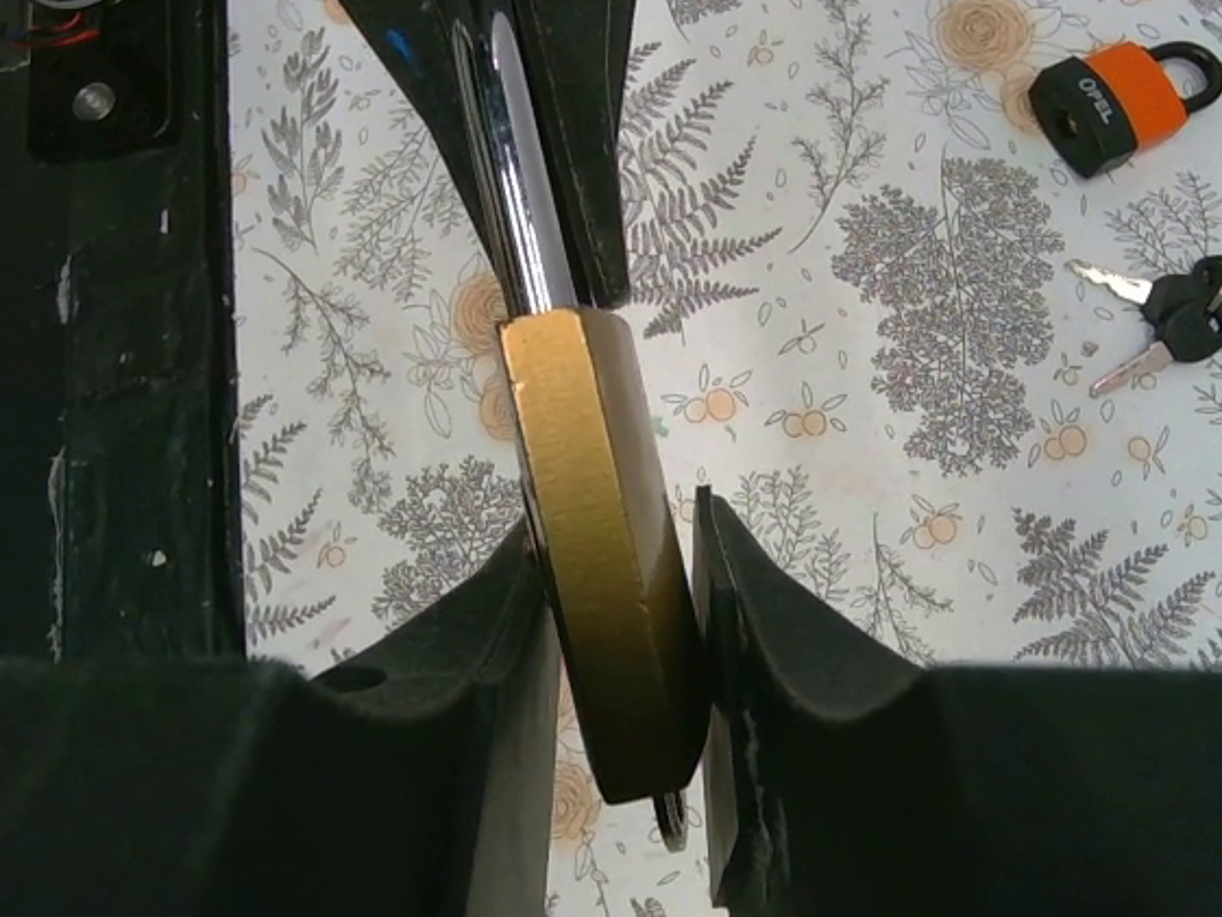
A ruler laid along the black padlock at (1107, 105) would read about 74 mm.
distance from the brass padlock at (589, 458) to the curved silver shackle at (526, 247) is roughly 27 mm
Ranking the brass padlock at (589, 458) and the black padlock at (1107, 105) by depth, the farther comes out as the black padlock.
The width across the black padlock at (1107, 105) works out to 42 mm.
